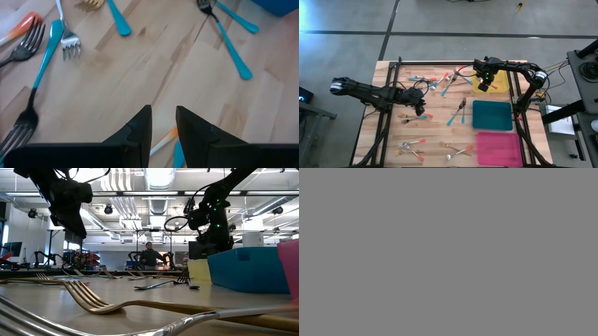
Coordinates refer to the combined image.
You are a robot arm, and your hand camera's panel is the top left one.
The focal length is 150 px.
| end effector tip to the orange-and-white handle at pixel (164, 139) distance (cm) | 11.7 |
